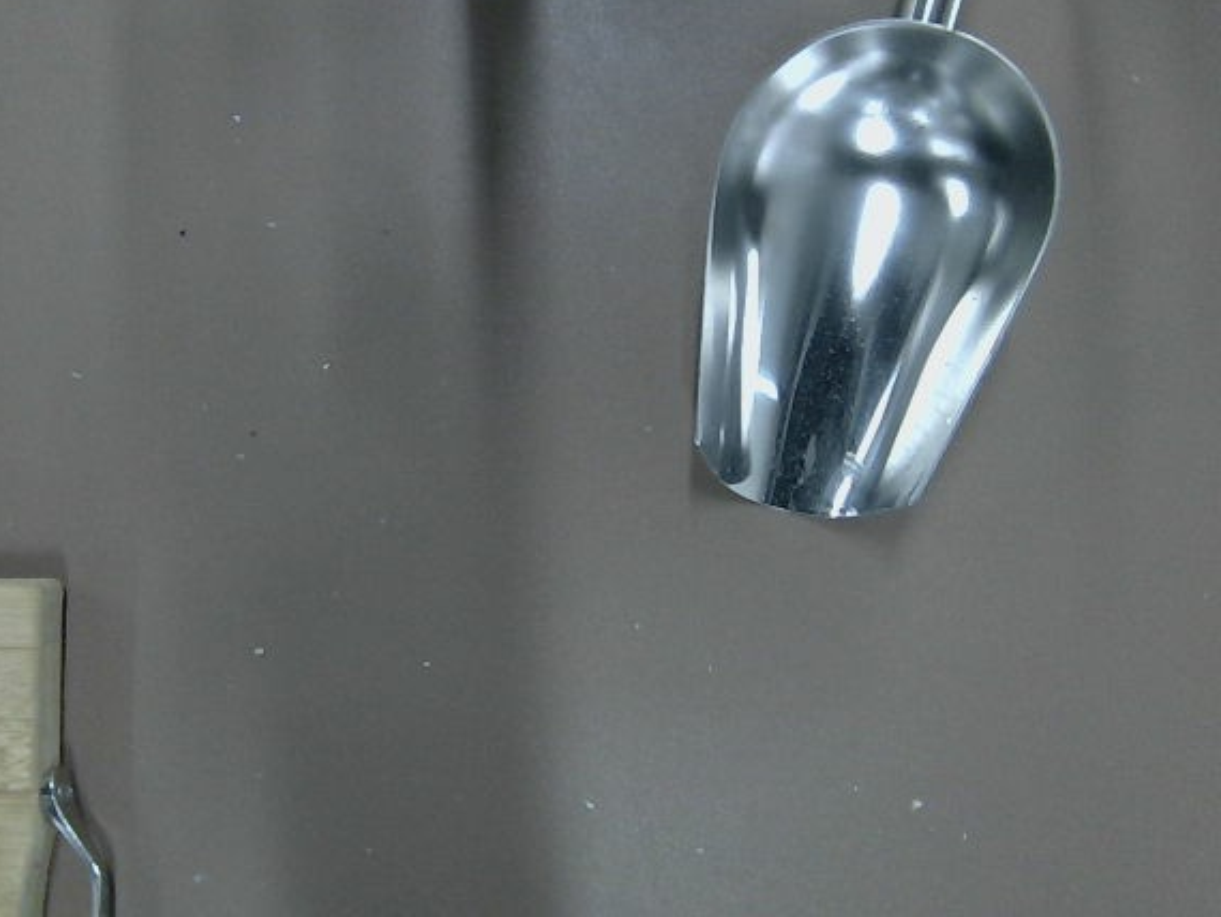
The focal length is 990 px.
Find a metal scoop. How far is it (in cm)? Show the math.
Location: (877, 275)
Opposite edges: (719, 172), (1052, 228)
Span in the image = √((1052 − 719)² + (228 − 172)²) = 338 px
Physical span ≈ 9.8 cm
Depth = focal length × physical span / span in the image = 990 × 9.8 / 338 = 28.7 cm
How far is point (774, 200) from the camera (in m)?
0.298
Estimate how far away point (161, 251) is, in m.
0.340
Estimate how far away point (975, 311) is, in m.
0.297
